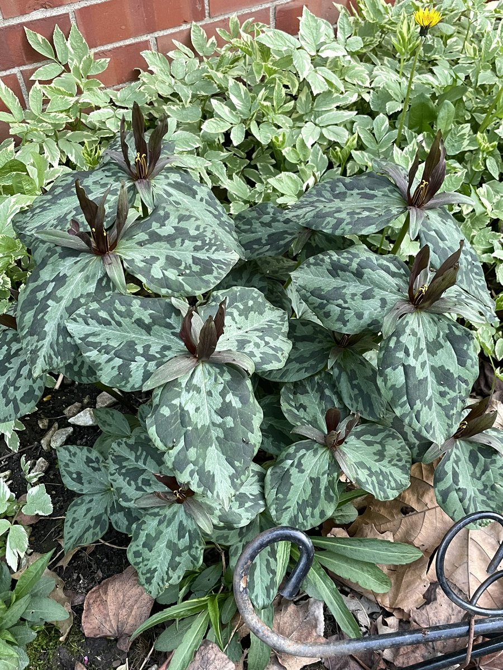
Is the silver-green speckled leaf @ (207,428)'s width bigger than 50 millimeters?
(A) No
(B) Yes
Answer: B
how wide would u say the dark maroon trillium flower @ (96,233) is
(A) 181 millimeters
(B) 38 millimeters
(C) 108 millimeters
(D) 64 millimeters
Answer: D
